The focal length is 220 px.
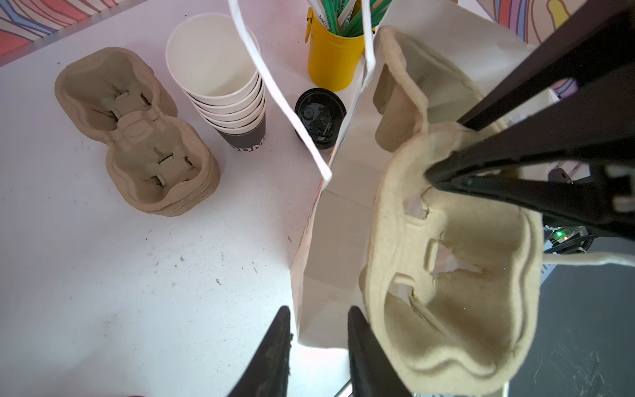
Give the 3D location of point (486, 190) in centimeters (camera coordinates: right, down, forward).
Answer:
(8.5, -0.3, 11.2)

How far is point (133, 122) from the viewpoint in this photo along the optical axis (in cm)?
27.5

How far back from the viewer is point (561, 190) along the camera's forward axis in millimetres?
96

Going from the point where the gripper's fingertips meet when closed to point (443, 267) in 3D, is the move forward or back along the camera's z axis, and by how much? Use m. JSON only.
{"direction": "forward", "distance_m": 0.056}

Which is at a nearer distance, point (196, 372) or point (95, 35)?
point (196, 372)

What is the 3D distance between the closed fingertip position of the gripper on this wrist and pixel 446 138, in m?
0.097

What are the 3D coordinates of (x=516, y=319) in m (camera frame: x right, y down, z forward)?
(0.102, 0.060, 0.114)

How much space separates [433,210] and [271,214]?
10.65 inches

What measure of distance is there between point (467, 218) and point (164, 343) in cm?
40.3

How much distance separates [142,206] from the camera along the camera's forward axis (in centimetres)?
26.0

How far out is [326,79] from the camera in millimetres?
405

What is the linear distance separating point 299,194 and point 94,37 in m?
0.437

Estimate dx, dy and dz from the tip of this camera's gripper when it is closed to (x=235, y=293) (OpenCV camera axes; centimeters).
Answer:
(-12.6, 9.0, 24.4)

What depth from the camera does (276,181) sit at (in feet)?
1.246

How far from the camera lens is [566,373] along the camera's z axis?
38.5 centimetres

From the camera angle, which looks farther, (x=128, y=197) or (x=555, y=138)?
(x=128, y=197)

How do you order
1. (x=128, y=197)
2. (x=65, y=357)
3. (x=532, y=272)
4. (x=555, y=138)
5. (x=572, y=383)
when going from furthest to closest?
(x=572, y=383) → (x=65, y=357) → (x=128, y=197) → (x=532, y=272) → (x=555, y=138)

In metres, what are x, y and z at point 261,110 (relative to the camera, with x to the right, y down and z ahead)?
(-0.072, -0.100, 0.280)

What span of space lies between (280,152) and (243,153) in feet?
0.206

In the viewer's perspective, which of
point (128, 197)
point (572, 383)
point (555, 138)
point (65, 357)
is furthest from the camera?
point (572, 383)

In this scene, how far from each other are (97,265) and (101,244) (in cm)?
2.8

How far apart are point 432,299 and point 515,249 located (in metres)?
0.055

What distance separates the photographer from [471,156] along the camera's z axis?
0.103 metres

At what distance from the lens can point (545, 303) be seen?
0.404 m

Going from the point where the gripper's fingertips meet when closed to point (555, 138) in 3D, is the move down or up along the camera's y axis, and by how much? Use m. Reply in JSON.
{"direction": "up", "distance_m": 0.069}

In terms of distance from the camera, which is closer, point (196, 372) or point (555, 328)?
point (196, 372)

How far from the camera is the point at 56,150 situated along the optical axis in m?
0.341
